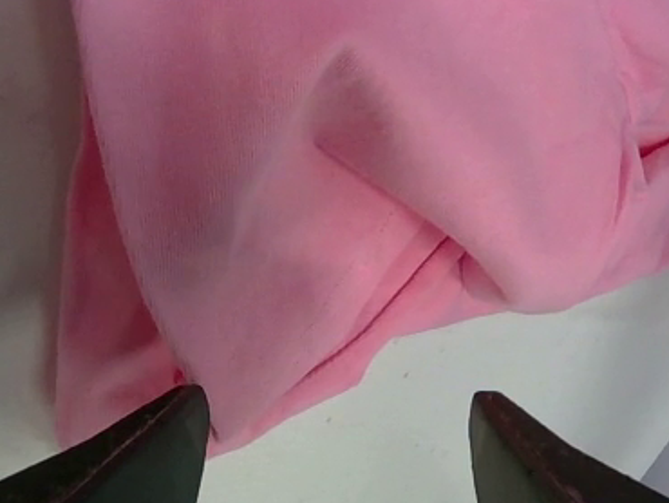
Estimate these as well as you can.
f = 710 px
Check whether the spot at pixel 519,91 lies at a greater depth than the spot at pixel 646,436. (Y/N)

N

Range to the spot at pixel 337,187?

17.3 centimetres

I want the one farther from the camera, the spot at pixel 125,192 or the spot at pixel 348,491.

the spot at pixel 348,491

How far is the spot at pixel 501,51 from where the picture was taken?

17.4 centimetres

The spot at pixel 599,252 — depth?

21.8 centimetres

